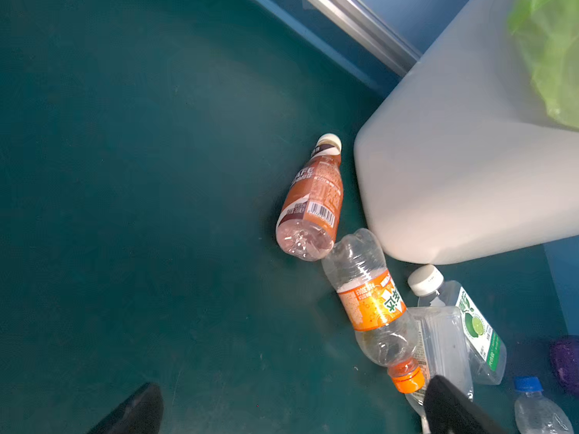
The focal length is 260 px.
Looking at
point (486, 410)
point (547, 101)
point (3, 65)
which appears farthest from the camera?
point (486, 410)

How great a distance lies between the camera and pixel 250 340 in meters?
0.224

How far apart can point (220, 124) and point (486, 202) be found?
26.6 centimetres

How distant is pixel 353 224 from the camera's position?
332mm

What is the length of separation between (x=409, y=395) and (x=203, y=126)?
344mm

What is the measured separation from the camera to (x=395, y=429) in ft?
0.861

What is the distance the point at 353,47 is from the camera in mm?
431

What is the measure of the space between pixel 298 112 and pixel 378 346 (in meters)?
0.279

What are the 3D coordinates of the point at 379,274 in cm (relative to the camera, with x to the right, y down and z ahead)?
(8.7, 5.3, 24.8)

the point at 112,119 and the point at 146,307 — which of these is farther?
the point at 112,119

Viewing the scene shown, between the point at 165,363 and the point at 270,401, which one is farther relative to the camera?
the point at 270,401

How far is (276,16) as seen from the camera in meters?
0.403

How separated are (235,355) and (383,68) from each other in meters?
0.460

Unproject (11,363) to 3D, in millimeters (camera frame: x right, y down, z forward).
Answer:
(-170, 83, 153)

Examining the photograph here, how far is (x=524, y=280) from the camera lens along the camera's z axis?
1.699ft

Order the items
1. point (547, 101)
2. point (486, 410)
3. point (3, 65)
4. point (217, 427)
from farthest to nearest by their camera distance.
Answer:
point (486, 410) → point (3, 65) → point (217, 427) → point (547, 101)

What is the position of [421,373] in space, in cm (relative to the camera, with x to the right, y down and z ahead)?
(13.5, 14.9, 25.5)

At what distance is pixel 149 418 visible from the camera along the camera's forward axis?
7.9 cm

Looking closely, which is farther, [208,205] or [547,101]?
[208,205]

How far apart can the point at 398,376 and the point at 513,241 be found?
0.169 m

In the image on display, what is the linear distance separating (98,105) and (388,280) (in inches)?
11.93

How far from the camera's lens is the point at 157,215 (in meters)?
0.224

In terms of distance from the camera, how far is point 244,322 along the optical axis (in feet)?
0.744
